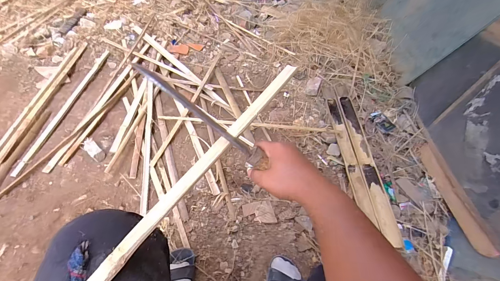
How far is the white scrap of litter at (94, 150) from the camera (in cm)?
89.8
